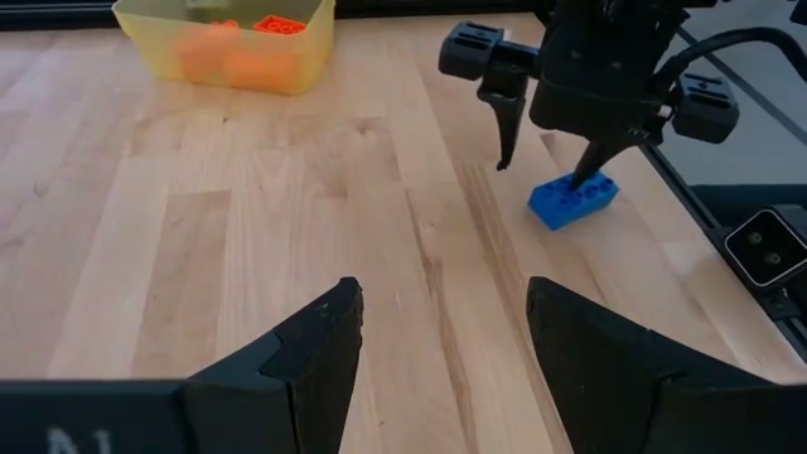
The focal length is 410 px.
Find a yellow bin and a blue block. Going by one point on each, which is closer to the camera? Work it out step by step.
Yellow bin: at (194, 51), depth: about 38.1 cm
Blue block: at (561, 206), depth: about 31.0 cm
Compare the depths: 31.0 < 38.1
Closer to the camera: blue block
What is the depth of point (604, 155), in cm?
28.6
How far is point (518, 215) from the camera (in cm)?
32.7
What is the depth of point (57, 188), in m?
0.320
